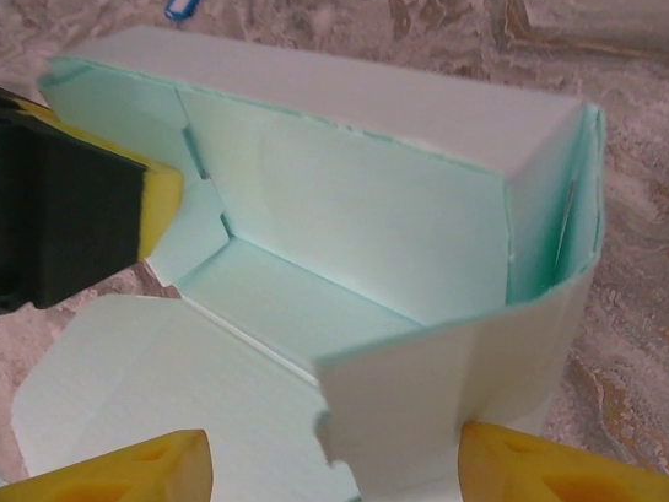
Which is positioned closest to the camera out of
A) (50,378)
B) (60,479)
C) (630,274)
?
(60,479)

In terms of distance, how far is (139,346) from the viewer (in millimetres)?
210

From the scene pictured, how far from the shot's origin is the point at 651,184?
0.798 feet

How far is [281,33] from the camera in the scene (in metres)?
0.34

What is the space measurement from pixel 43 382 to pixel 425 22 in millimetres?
295

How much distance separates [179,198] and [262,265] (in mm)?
46

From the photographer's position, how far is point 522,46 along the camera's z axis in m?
0.28

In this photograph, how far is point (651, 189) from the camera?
0.24 metres

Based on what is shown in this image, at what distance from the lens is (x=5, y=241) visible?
0.14 metres

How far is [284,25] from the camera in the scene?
0.34m

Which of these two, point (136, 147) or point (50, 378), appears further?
point (50, 378)

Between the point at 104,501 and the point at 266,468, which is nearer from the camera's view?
the point at 104,501

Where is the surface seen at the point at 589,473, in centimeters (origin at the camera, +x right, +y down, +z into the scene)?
(3.8, 3.3, 7.0)

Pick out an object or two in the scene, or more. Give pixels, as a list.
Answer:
- box [352, 208]

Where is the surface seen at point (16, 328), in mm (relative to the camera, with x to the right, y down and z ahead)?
(-227, 55, 335)

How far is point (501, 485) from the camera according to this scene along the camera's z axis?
72 mm

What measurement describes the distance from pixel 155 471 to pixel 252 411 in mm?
121

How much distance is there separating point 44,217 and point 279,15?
262mm
